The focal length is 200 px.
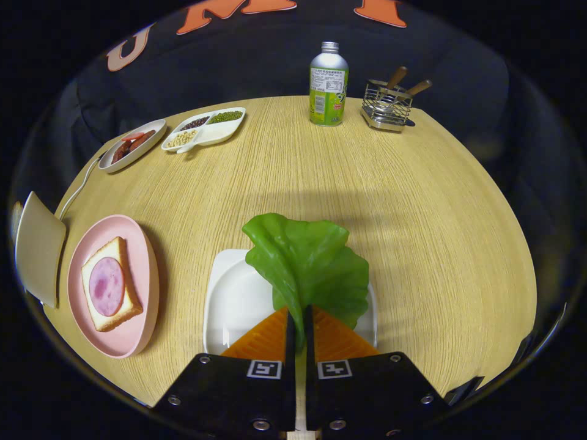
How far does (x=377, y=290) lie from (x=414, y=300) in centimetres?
4.1

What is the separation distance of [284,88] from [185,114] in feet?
1.007

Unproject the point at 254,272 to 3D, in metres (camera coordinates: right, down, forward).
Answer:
(-0.036, 0.054, 0.176)

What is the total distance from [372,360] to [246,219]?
0.626 ft

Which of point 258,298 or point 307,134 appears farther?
point 307,134

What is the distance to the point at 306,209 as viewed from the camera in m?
0.220

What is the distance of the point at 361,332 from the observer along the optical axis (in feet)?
0.446

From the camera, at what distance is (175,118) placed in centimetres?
44.9

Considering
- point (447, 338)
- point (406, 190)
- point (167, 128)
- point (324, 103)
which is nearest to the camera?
point (447, 338)

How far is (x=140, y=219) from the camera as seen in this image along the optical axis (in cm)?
22.6

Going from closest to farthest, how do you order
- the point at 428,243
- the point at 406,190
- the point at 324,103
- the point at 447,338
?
1. the point at 447,338
2. the point at 428,243
3. the point at 406,190
4. the point at 324,103

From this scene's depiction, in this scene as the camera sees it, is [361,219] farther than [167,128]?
No

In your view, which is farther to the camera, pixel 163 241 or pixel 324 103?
pixel 324 103

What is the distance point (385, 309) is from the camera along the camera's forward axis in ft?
0.487

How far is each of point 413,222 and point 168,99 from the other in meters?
0.850

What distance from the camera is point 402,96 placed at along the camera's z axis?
24.2 centimetres

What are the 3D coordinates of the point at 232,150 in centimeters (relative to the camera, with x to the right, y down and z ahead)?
(-10.0, -12.9, 29.6)

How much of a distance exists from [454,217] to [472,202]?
7.1cm

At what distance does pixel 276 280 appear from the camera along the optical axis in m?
0.132

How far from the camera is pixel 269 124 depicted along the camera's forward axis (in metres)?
0.343

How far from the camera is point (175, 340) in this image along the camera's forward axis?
0.441 feet

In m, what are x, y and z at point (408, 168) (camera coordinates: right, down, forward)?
(0.171, -0.091, 0.257)

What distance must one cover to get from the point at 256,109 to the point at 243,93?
195mm
